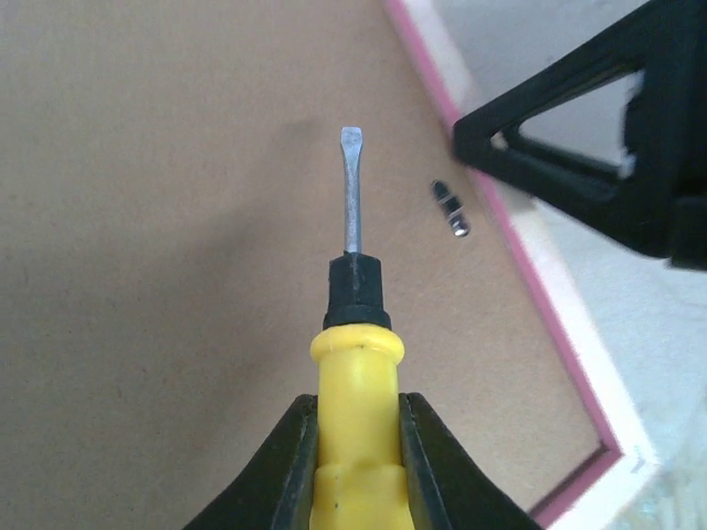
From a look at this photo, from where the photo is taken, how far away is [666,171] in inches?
4.20

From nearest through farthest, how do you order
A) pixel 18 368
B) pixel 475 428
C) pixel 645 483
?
pixel 18 368, pixel 475 428, pixel 645 483

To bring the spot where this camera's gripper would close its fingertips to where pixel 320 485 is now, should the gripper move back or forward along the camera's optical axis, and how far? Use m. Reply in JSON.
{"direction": "back", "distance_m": 0.039}

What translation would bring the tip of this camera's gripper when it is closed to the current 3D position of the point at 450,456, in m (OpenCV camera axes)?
(0.012, -0.006, -0.033)

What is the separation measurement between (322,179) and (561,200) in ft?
0.27

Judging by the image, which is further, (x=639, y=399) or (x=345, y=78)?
(x=639, y=399)

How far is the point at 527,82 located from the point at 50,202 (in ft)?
0.49

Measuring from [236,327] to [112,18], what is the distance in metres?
0.11

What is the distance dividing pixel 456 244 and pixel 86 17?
5.91 inches

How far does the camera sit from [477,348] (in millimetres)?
169

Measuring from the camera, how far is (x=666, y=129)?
104 mm

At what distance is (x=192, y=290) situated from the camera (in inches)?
5.24

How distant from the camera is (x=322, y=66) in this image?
0.17m

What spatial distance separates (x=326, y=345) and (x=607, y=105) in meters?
0.22

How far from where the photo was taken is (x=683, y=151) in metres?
0.10

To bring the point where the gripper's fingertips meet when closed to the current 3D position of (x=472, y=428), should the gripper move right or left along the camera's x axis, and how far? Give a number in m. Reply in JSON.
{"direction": "right", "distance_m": 0.043}

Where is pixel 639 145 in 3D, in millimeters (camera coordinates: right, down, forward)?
(75, -32, 113)

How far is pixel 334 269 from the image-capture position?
9.7cm

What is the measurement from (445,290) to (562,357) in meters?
0.06

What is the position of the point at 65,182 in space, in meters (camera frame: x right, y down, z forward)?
(-0.085, -0.025, 0.126)

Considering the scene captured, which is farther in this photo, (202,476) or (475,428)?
(475,428)

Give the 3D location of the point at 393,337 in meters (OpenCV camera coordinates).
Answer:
(0.008, 0.014, 0.087)

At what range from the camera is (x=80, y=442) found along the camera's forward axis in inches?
4.56

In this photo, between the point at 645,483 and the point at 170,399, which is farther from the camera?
the point at 645,483

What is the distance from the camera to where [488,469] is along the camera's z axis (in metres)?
0.16

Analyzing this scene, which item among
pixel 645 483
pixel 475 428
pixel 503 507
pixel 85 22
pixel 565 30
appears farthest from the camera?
pixel 565 30

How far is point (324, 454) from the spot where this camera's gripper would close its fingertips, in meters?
0.03
